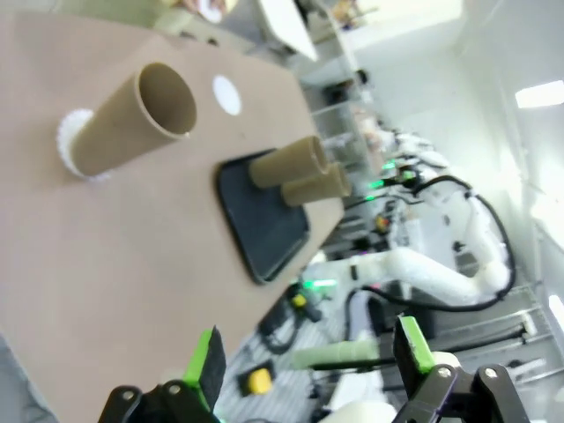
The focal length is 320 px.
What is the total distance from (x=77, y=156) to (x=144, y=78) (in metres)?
0.122

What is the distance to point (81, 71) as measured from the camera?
36.0 cm

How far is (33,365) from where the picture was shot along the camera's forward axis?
23.5 centimetres

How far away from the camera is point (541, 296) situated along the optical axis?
3.206 m

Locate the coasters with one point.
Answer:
(226, 96)

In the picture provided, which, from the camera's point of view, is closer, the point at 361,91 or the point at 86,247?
the point at 86,247

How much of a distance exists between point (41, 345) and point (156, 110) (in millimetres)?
293

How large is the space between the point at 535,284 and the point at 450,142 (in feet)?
8.294

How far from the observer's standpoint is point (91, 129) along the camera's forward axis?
29.8 cm

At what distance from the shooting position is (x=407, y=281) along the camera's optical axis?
39.09 inches

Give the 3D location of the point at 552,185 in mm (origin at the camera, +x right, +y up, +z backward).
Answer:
(3022, 348, -2655)

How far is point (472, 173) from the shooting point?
14.730 ft

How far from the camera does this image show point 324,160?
695 millimetres

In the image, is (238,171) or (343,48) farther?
(343,48)

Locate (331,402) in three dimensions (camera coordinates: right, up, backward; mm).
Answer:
(176, -641, -982)

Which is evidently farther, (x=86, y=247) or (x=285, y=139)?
(x=285, y=139)

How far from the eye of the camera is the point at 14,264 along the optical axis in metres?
0.248

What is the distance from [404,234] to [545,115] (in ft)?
6.946
